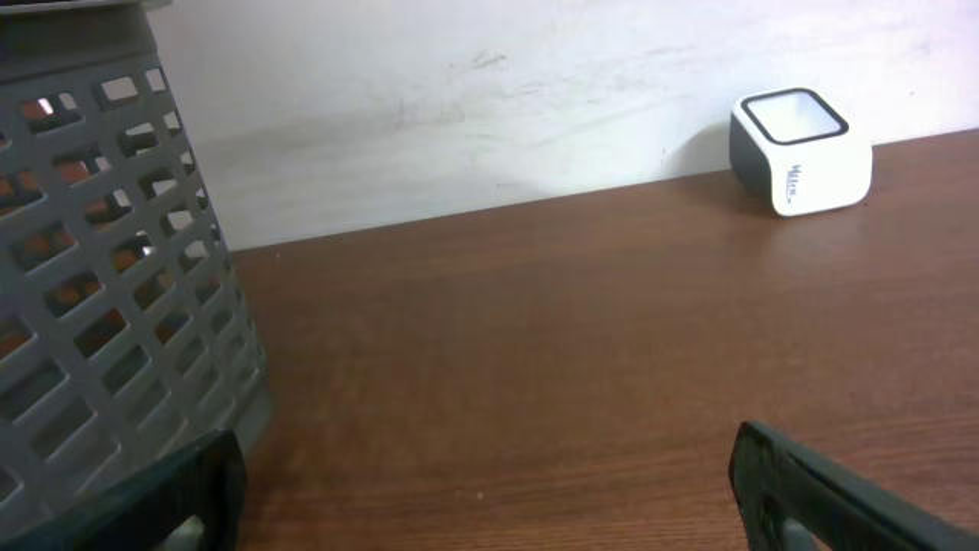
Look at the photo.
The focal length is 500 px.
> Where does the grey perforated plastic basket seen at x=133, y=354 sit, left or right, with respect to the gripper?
Left for the grey perforated plastic basket seen at x=133, y=354.
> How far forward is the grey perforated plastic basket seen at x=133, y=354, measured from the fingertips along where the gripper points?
Around 144 millimetres forward.
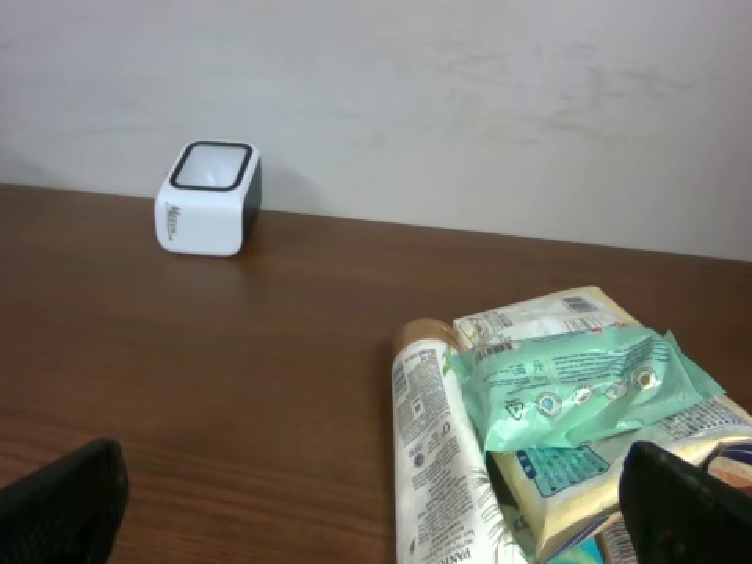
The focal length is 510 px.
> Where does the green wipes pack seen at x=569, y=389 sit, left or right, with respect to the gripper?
Right for the green wipes pack seen at x=569, y=389.
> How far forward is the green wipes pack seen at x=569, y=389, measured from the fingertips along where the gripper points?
Around 141 millimetres forward.
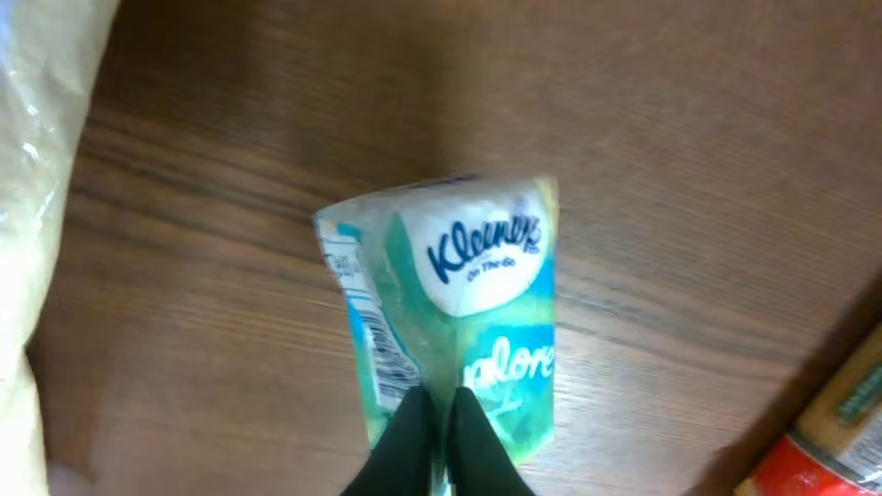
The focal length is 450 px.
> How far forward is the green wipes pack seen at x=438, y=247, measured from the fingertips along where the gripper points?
Around 10 millimetres forward.
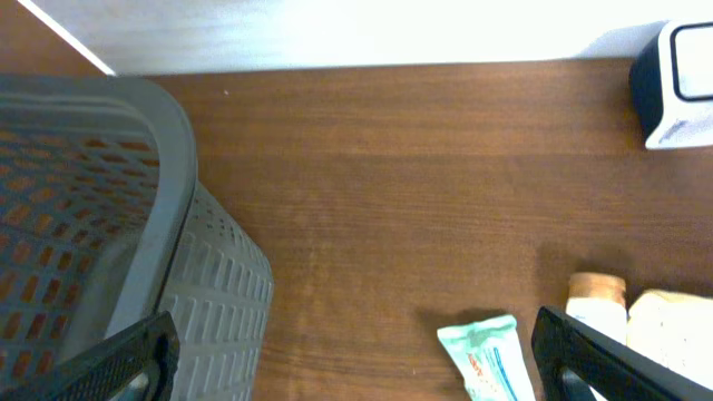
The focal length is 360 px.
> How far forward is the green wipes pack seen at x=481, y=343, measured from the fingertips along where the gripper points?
Around 191 millimetres forward.
